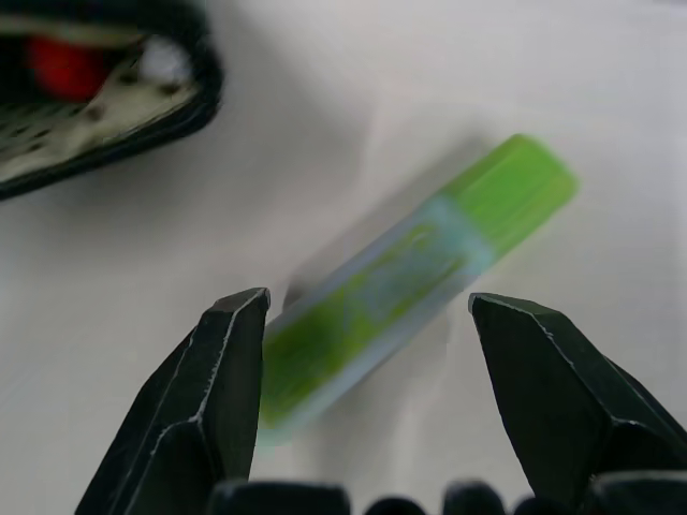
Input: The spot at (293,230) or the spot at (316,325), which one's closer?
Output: spot at (316,325)
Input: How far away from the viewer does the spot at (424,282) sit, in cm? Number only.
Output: 11.0
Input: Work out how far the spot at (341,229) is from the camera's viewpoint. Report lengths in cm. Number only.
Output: 12.9
